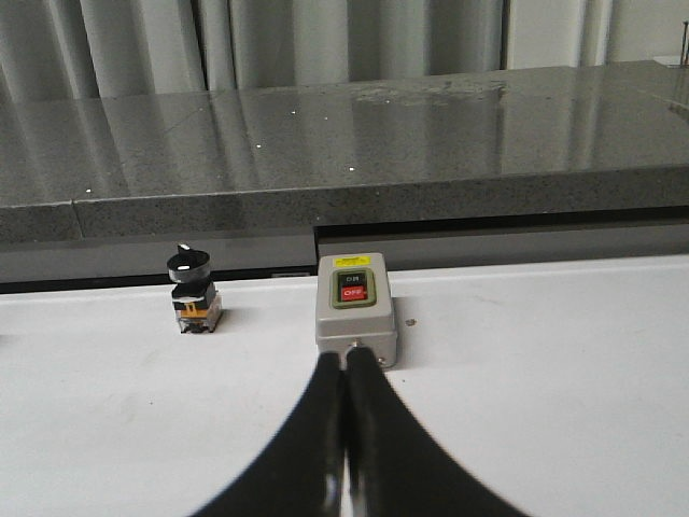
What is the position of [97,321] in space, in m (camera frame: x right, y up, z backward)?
(-0.224, -0.069, -0.492)

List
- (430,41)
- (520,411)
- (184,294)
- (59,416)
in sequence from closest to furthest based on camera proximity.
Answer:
(520,411), (59,416), (184,294), (430,41)

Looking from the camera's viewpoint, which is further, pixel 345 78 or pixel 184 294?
pixel 345 78

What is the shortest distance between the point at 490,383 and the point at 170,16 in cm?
91.6

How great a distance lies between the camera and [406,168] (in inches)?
20.65

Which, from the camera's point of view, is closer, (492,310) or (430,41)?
(492,310)

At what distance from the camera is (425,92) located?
2.915 ft

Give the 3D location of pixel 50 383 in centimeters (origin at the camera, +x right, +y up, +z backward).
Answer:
(-22.5, -10.6, -41.3)

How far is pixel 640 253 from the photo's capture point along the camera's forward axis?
0.526 m

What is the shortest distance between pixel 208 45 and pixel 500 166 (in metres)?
0.730

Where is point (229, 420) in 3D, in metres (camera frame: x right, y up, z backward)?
(-0.076, -0.119, -0.364)

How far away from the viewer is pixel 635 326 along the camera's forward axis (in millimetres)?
424

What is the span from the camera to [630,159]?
0.498m

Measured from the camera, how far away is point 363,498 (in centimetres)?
7.3

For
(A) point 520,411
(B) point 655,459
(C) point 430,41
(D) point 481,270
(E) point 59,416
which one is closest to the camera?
(B) point 655,459

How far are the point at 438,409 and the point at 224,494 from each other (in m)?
0.313

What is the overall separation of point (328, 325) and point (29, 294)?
13.81 inches

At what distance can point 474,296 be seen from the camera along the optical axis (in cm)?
48.1

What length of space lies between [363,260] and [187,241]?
18.9 cm

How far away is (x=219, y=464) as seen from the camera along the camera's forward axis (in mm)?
331

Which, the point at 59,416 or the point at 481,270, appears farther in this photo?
the point at 481,270

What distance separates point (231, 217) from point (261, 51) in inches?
25.89

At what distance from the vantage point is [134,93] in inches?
43.13
